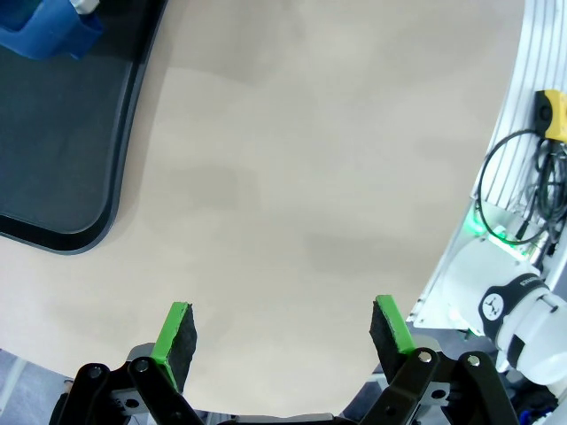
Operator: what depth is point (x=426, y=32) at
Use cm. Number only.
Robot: 22
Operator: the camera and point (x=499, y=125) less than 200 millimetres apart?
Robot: no
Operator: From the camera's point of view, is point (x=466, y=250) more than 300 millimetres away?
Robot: yes
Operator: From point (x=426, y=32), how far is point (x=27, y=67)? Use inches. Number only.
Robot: 13
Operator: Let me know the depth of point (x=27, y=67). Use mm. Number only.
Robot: 175
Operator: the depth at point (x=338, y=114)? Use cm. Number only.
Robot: 23
